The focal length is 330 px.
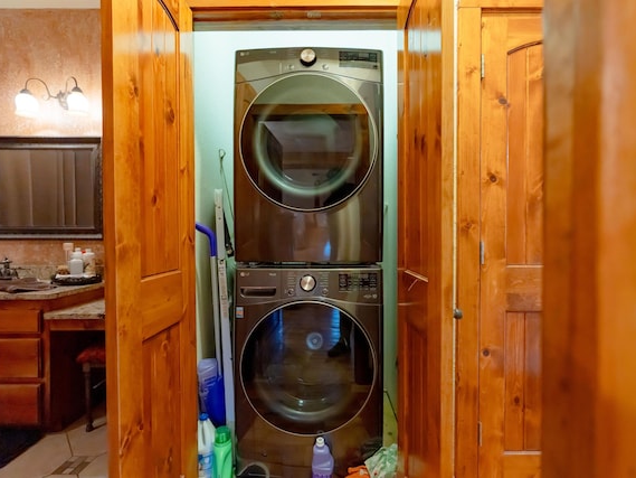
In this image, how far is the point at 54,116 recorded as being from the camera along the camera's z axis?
2428 millimetres

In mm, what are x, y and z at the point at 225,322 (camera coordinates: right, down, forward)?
(-470, 428, 1678)

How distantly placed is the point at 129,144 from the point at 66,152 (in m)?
2.06

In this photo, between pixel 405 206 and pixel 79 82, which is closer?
pixel 405 206

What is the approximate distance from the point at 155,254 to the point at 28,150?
2179mm

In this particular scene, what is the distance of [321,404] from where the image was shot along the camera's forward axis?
1.50 m

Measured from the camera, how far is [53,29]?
2.41m

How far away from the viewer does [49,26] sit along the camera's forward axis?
241cm

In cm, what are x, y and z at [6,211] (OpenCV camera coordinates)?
(-225, -20, 244)

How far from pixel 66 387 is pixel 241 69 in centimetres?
216

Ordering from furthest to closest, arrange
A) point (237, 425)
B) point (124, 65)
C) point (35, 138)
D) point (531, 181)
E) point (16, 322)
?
point (35, 138) > point (16, 322) > point (237, 425) > point (531, 181) > point (124, 65)

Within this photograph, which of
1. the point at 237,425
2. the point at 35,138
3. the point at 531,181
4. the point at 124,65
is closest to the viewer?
the point at 124,65

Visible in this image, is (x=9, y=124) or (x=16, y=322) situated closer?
(x=16, y=322)

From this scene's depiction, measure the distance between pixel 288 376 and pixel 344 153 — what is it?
107 centimetres

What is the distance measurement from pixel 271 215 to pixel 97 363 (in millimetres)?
1465

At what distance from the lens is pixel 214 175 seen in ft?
6.40

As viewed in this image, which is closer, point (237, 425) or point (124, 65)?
point (124, 65)

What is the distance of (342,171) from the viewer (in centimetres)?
151

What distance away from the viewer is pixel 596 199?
1.04 feet

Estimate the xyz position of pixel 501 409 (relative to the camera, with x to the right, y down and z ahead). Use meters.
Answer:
(0.72, 0.67, 1.25)

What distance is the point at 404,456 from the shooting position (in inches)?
48.0

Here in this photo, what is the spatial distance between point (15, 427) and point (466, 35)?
10.4 feet

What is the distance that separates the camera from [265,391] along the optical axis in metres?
1.50
